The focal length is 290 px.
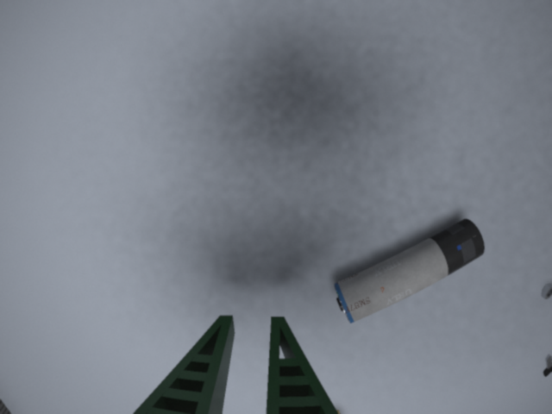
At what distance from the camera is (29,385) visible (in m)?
0.158

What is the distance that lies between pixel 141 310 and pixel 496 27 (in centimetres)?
21.4

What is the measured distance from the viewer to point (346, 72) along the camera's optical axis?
0.093 meters

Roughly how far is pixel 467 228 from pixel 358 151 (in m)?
0.056

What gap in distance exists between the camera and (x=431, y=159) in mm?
103

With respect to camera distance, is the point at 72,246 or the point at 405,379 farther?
the point at 405,379

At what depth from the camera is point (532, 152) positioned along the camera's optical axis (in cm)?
10.1

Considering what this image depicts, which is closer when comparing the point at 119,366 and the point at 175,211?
the point at 175,211

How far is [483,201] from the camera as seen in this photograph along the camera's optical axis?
0.109 meters

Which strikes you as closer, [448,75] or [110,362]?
[448,75]

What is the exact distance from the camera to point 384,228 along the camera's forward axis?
11.2cm

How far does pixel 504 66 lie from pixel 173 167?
0.494 ft

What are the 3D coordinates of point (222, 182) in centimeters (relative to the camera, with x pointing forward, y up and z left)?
(10.5, 0.9, 2.0)

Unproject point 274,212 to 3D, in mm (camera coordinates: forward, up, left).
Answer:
(109, -2, 0)

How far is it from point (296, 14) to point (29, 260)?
0.176 m

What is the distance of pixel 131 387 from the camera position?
145 millimetres

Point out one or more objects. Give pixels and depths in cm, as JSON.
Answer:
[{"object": "nut", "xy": [547, 291], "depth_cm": 12.5}, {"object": "battery", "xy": [410, 271], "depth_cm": 10.0}, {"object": "key", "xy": [548, 365], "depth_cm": 16.0}]

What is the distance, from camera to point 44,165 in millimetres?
100
